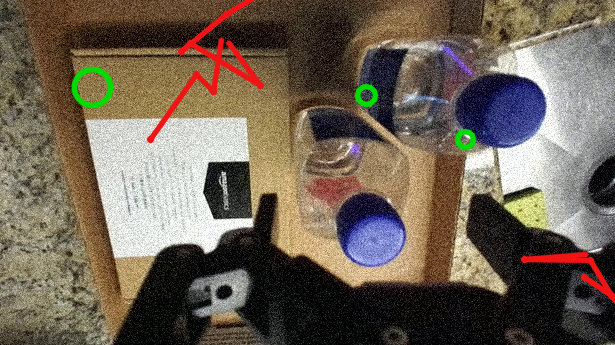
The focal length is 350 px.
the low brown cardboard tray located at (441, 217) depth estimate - 34.0 centimetres
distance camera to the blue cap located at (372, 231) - 15.5 centimetres
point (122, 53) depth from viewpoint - 26.6 centimetres
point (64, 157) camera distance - 27.8 centimetres
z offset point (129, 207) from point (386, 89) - 9.6 centimetres
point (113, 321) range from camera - 33.5 centimetres
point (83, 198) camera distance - 29.8 centimetres
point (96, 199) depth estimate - 30.8 centimetres
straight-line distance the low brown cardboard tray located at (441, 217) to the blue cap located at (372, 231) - 21.1 centimetres
